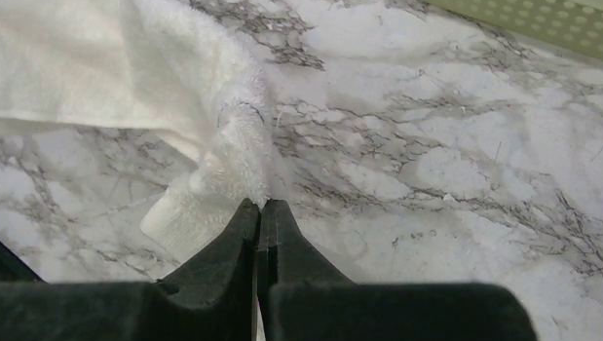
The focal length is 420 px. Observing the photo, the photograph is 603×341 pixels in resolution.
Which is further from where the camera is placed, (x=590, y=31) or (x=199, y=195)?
(x=590, y=31)

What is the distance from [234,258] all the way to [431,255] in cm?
34.7

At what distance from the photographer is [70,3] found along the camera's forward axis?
278 millimetres

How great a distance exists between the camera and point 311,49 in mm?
480

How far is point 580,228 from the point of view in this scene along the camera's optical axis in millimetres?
380

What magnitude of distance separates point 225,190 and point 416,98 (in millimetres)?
326

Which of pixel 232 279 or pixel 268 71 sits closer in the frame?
pixel 232 279

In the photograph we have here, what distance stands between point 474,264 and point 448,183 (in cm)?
7.8

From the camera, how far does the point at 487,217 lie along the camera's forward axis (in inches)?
15.73

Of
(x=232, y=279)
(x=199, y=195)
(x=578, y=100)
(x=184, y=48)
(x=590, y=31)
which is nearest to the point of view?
(x=232, y=279)

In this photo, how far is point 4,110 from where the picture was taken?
31.0 cm

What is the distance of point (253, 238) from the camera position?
0.107 meters

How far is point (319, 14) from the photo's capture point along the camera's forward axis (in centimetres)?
48.8

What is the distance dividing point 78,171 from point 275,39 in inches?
11.59

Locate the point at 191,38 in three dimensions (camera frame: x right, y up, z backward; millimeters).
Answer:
(-57, 68, -214)

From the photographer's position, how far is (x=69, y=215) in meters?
0.505

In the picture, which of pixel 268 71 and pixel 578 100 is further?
pixel 268 71

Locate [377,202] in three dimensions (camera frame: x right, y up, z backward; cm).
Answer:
(7.5, -3.1, -42.5)

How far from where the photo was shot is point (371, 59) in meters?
0.460

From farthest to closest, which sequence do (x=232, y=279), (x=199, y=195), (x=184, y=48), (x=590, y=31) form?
(x=590, y=31), (x=184, y=48), (x=199, y=195), (x=232, y=279)

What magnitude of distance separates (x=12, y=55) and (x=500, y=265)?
0.438 meters

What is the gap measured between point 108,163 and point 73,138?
69 mm

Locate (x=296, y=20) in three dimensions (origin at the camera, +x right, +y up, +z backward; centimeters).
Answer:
(-0.6, 17.7, -49.3)
